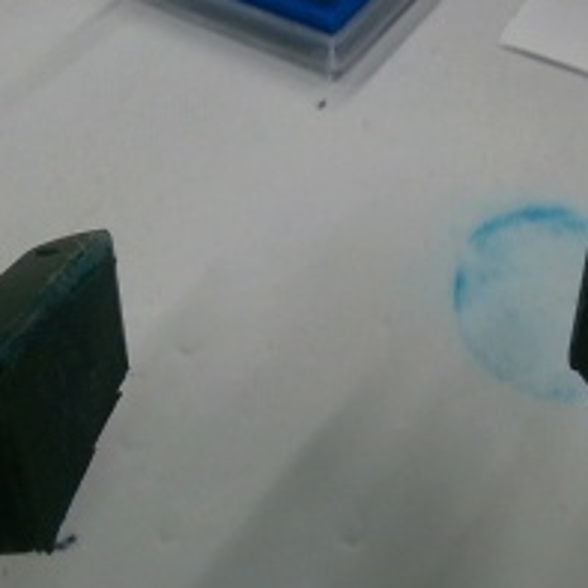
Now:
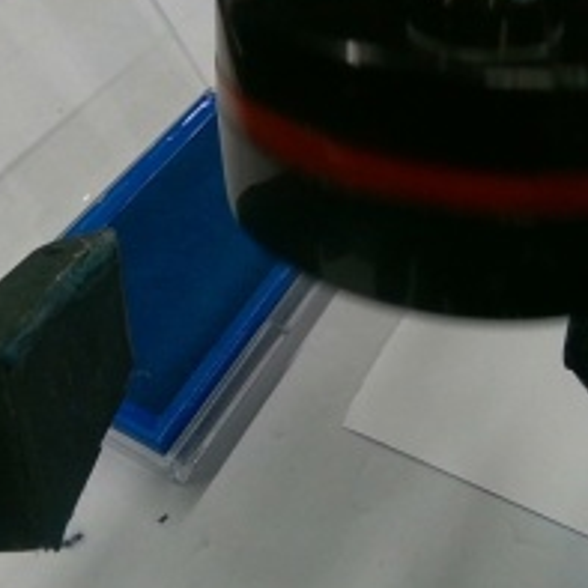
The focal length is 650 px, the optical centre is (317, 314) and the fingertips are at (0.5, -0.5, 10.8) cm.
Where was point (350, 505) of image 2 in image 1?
[507, 100]
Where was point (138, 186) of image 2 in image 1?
out of view
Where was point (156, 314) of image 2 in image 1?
out of view
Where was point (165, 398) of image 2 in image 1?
out of view
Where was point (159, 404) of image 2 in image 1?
out of view
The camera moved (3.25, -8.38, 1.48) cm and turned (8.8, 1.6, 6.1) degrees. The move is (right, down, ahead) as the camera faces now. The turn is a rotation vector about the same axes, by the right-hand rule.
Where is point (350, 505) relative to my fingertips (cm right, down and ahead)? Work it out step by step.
In image 1: (507, 100)
Lens distortion: small
Corrected for the turn = (507, 100) rotated by (-8.8, -1.6, -6.1) degrees = (463, 190)
Disparity in y = 190 − 505 = -315 px
Pixels from centre = 190 − 314 = -124 px
Depth = (focal length × move down − pixels from centre × move ahead) ÷ disparity = (650 × (-8.38) − (-124) × 1.48) ÷ (-315) = (-5447 − (-183.52)) ÷ (-315) = -5263.48 ÷ (-315) = 16.7 cm
Right of the camera = (x − centre x) × depth ÷ focal length = (350 − 317) × 16.7 ÷ 650 = 0.8 cm
Down from the camera = (y − centre y) × depth ÷ focal length = (505 − 314) × 16.7 ÷ 650 = 4.9 cm
From the fingertips = (right, down, depth) − fingertips = (0.8, 4.9, 16.7) − (0.5, -0.5, 10.8) = (0.3, 5.4, 5.9) cm
Between the fingers? no
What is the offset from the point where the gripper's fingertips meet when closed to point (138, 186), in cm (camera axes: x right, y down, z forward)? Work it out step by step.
In image 1: out of view, so can't triangulate
Estimated depth ≈ 23.3 cm
Right of the camera = (x − centre x) × depth ÷ focal length = (138 − 317) × 23.3 ÷ 650 = -6.4 cm
Down from the camera = (y − centre y) × depth ÷ focal length = (186 − 314) × 23.3 ÷ 650 = -4.6 cm
From the fingertips = (right, down, depth) − fingertips = (-6.4, -4.6, 23.3) − (0.5, -0.5, 10.8) = (-6.9, -4.1, 12.5) cm
Between the fingers? no
